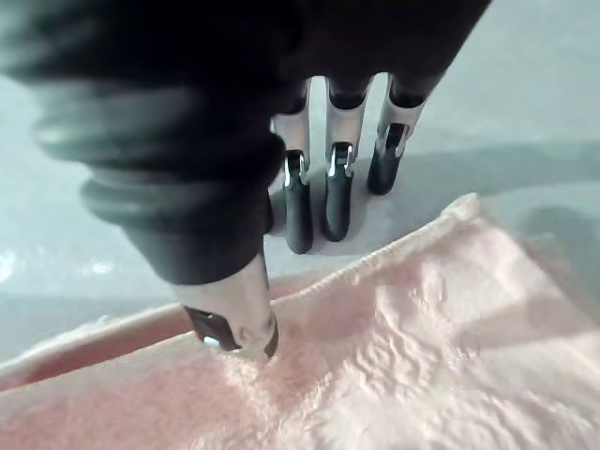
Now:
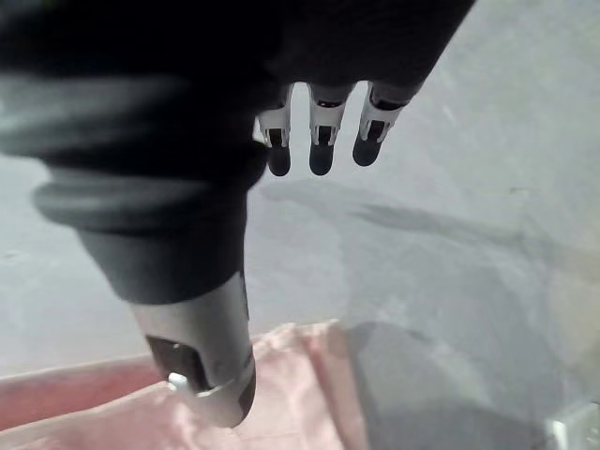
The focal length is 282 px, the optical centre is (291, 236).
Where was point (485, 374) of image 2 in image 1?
out of view
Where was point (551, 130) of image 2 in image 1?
out of view
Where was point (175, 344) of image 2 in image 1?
on the gripper
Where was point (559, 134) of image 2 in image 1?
out of view
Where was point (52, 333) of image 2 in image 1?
hidden
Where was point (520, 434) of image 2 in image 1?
out of view
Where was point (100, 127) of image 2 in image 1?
on the gripper
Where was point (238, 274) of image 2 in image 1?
on the gripper
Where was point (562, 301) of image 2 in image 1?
out of view
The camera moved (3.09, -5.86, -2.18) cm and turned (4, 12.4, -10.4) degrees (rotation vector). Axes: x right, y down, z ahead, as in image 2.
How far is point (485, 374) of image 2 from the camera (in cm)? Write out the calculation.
Same point in image 1: out of view, so can't triangulate
Depth by eye ≈ 22.6 cm
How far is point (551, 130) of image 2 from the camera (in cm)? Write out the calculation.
Same point in image 1: out of view, so can't triangulate
Depth by eye ≈ 28.9 cm
